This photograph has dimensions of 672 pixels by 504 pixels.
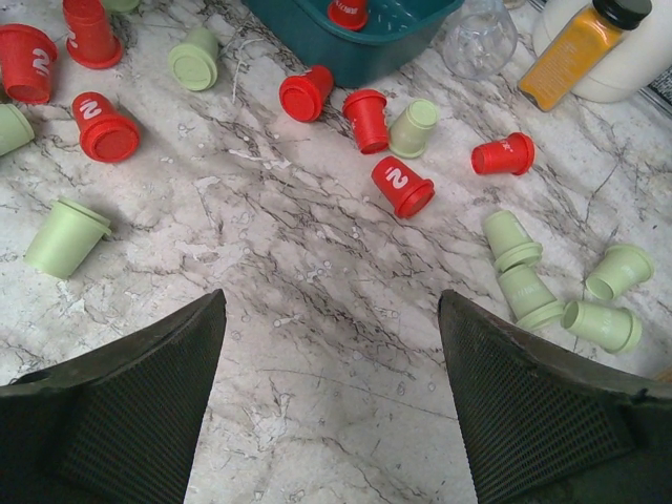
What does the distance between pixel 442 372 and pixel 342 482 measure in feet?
0.318

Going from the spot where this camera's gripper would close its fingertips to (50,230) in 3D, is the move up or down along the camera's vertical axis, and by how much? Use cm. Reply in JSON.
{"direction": "up", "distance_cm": 3.2}

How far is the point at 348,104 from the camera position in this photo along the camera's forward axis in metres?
0.324

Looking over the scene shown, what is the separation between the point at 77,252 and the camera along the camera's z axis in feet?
0.785

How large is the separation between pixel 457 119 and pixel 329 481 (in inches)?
12.37

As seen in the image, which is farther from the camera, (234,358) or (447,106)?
(447,106)

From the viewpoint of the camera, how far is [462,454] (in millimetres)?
267

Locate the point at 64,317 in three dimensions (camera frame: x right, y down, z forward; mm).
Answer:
(-163, 38, 242)

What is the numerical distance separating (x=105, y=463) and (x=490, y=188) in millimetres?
346

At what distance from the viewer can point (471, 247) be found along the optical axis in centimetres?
32.9

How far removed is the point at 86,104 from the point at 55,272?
0.114 metres

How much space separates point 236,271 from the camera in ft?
0.911

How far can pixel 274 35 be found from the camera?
36.5cm

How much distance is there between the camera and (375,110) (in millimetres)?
320

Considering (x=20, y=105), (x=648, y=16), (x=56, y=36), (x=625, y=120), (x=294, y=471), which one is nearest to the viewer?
(x=294, y=471)

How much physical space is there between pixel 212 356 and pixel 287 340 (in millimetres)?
135

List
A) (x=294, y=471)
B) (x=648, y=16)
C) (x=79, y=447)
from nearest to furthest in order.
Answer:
1. (x=79, y=447)
2. (x=294, y=471)
3. (x=648, y=16)

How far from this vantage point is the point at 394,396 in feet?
0.888

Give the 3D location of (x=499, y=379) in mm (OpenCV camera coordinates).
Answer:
(36, 28, 92)

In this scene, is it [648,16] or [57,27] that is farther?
[648,16]

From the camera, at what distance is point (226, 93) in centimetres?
32.9

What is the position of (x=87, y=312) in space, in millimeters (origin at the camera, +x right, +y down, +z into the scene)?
(-151, 35, 247)

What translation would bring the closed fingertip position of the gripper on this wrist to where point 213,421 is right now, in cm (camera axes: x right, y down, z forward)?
(-6.7, 8.0, 9.2)

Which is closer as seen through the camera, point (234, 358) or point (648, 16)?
point (234, 358)

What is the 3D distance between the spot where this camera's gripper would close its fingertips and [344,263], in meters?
0.150

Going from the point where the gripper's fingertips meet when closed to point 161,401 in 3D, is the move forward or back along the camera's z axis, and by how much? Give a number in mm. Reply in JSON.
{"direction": "back", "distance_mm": 52}
